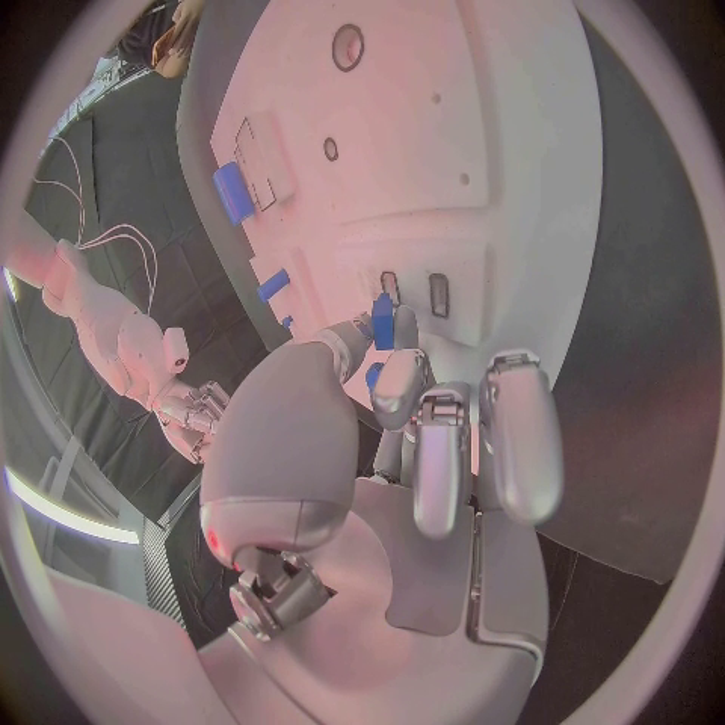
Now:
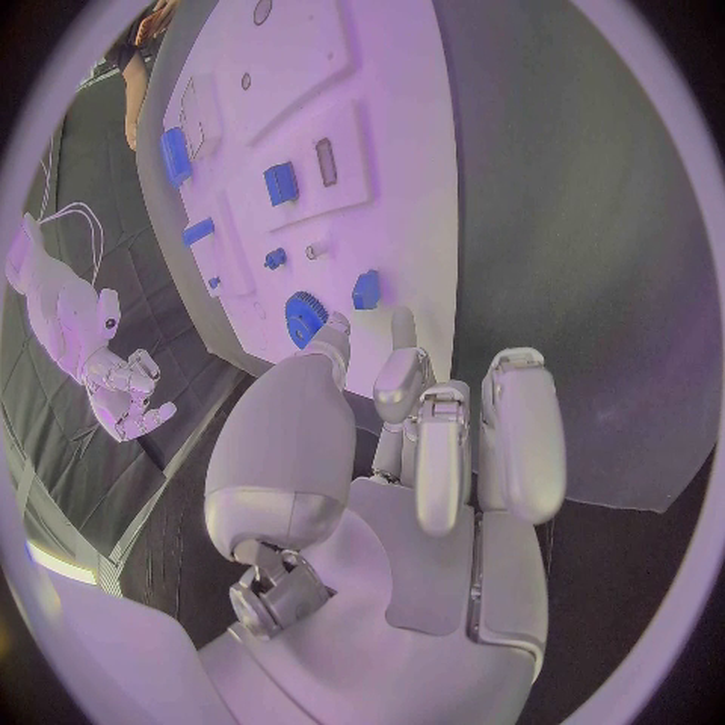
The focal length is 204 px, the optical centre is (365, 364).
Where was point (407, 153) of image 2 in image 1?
[527, 323]
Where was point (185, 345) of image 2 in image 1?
[239, 333]
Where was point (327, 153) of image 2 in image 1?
[444, 291]
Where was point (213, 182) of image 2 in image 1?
[286, 233]
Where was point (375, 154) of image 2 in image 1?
[495, 309]
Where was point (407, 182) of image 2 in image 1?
[519, 345]
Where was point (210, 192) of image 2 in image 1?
[282, 241]
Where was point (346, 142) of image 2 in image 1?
[469, 293]
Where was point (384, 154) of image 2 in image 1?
[504, 314]
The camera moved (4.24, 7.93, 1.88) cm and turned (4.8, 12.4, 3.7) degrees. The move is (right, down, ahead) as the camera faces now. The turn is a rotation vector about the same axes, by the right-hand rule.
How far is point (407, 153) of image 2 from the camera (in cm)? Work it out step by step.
Match in image 1: (527, 323)
Lens distortion: too large to triangulate
Estimated depth: about 8.9 cm
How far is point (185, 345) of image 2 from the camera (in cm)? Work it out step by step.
Match in image 1: (239, 333)
Lens distortion: too large to triangulate
Estimated depth: about 88.8 cm
